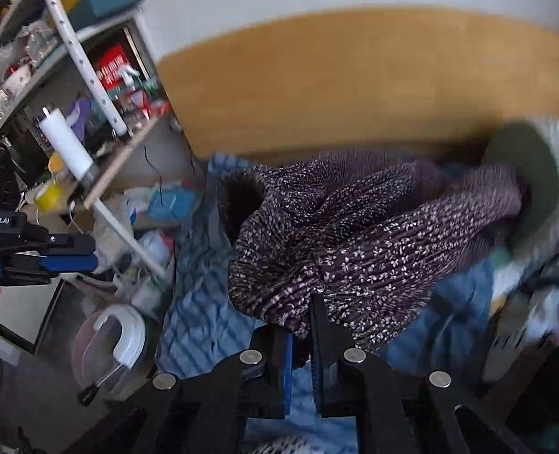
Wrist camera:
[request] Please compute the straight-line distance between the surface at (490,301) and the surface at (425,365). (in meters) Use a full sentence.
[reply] The segment joining the surface at (490,301) and the surface at (425,365) has a length of 0.176 metres.
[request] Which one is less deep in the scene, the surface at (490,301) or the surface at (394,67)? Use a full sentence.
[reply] Of the surface at (394,67) and the surface at (490,301), the one nearer the lens is the surface at (490,301).
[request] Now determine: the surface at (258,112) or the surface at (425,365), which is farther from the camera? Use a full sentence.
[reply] As for the surface at (258,112) and the surface at (425,365), the farther away is the surface at (258,112).
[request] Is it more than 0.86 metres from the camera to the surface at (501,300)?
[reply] no
